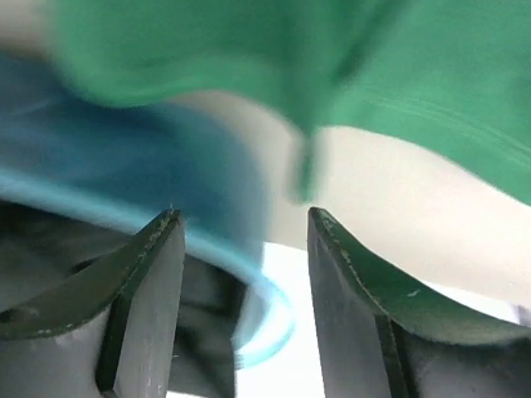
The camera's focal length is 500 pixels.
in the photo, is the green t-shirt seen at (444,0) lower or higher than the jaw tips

Higher.

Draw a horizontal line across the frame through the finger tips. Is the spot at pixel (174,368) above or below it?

Below.

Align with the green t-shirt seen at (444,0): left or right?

Right.

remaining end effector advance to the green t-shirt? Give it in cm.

5cm.

